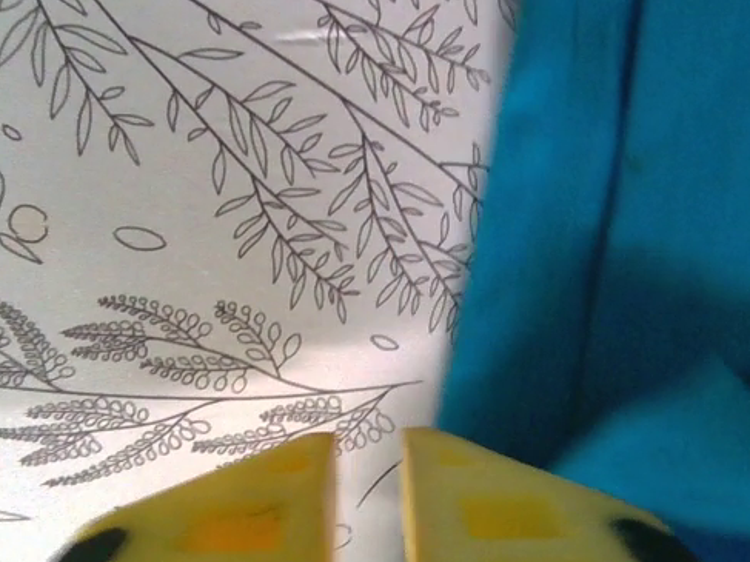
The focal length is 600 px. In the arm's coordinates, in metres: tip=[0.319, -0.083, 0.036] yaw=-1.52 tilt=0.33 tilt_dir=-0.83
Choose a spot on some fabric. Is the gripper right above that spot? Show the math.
Fabric: at (650, 351)
Going straight down, the gripper lands at: (341, 395)
Gap right in the image ≈ 0.059 m
Gap up in the image ≈ 0.006 m
Image right, in the arm's axes = (cos(yaw), sin(yaw)) = (cos(-1.52), sin(-1.52)) = (0.051, -0.999)
Image up, in the arm's axes = (-sin(yaw), cos(yaw)) = (0.999, 0.051)
Move = gap right × image right + gap up × image up = 0.059 × (0.051, -0.999) + 0.006 × (0.999, 0.051) = (0.009, -0.059) m
Goal = tip + move = (0.319, -0.083) + (0.009, -0.059) = (0.328, -0.142) m
Length of the move = √(0.009² + (-0.059)²) = 0.060 m
Lined up (within 0.02 m)? 0.060 ≥ 0.02, so no
